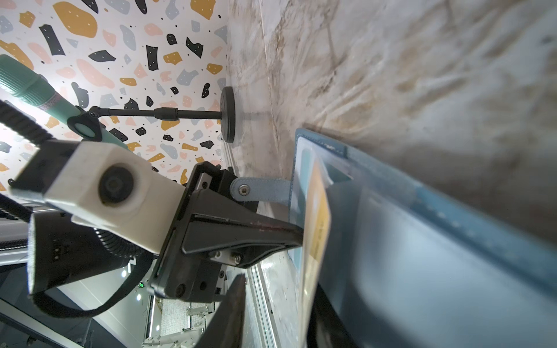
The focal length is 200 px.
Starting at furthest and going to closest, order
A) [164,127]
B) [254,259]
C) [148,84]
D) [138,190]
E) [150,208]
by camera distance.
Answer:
[164,127] > [148,84] > [254,259] > [150,208] > [138,190]

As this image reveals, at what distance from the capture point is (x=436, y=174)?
6.2 cm

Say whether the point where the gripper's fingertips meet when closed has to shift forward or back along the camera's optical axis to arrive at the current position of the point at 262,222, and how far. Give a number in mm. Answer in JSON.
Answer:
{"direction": "forward", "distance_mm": 32}

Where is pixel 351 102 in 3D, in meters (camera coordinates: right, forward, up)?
(0.038, 0.095, 0.032)

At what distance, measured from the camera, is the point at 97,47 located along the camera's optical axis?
44.0 cm

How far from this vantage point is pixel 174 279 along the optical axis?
12.9cm

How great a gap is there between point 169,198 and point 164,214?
0.46 inches

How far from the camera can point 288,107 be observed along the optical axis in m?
0.161

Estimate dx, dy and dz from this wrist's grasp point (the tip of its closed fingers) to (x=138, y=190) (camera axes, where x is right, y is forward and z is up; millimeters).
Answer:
(-76, 16, 41)

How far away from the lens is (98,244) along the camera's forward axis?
157 millimetres

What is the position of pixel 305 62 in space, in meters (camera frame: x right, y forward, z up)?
(0.021, 0.132, 0.069)

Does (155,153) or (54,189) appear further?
(155,153)

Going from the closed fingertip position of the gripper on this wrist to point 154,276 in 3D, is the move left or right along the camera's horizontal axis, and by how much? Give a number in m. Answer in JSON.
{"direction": "left", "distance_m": 0.083}

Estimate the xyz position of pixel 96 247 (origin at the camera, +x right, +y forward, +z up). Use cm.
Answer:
(-14.2, 15.5, -5.6)

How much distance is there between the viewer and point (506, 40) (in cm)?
4.7

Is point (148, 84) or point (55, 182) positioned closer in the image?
point (55, 182)

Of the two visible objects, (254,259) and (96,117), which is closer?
(254,259)

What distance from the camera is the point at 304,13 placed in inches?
5.10

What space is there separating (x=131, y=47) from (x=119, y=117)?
0.184 metres

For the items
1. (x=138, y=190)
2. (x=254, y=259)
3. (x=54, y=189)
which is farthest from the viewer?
(x=254, y=259)

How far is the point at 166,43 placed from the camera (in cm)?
46.9

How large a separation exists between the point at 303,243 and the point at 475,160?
8.1cm

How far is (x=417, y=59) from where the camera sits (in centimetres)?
6.6

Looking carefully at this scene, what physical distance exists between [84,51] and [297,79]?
0.564 m

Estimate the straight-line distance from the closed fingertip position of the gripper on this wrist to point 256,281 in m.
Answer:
0.233

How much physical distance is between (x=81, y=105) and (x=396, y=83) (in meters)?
0.696

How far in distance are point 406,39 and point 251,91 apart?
220 millimetres
